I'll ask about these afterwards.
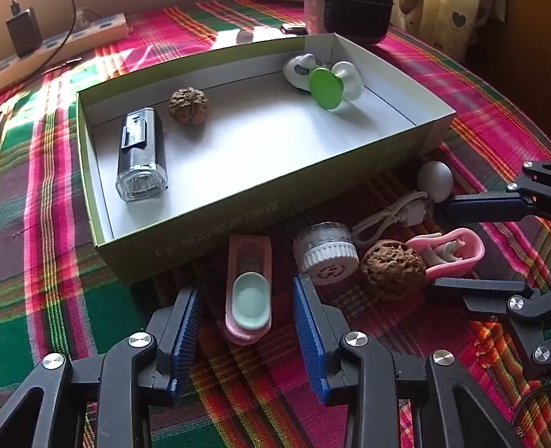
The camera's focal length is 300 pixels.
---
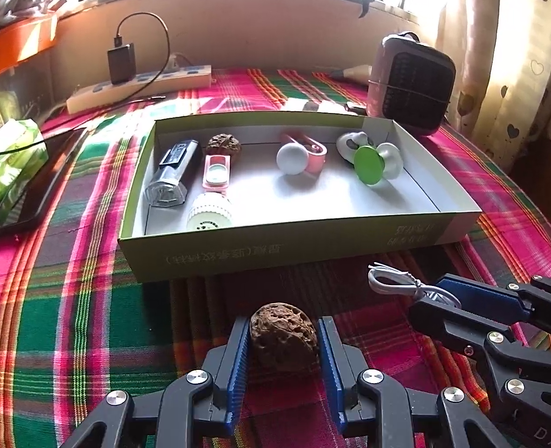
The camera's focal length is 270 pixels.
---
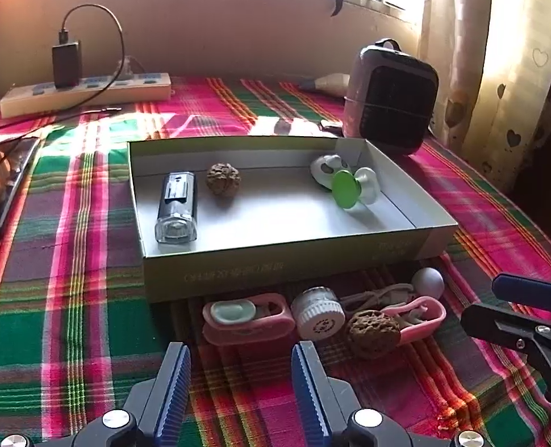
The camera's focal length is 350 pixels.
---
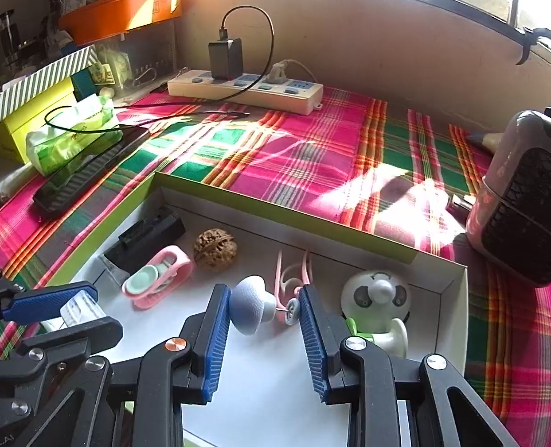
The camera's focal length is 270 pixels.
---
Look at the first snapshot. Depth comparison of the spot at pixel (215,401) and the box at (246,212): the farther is the box at (246,212).
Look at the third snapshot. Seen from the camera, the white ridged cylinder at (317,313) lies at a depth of 177mm.
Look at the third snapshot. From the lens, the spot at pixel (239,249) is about 183mm away.
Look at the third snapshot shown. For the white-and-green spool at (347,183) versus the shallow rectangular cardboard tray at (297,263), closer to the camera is the shallow rectangular cardboard tray.
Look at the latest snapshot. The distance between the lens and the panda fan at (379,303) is 144mm.
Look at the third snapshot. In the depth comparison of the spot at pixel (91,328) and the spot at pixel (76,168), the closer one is the spot at pixel (91,328).
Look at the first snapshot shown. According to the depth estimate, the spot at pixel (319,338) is 83mm from the camera.
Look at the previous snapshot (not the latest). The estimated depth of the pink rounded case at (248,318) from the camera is 167mm.
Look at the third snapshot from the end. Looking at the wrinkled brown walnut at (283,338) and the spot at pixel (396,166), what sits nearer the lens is the wrinkled brown walnut at (283,338).
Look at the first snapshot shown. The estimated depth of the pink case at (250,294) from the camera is 110mm.
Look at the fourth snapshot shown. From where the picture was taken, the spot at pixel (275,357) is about 142mm away.
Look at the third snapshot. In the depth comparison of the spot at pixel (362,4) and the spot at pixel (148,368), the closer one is the spot at pixel (148,368).
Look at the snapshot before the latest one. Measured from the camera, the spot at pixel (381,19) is 656mm away.
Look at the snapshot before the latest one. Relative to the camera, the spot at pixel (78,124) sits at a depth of 363mm.
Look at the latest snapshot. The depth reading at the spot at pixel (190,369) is 70mm.
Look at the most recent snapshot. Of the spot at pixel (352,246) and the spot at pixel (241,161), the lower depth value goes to the spot at pixel (352,246).
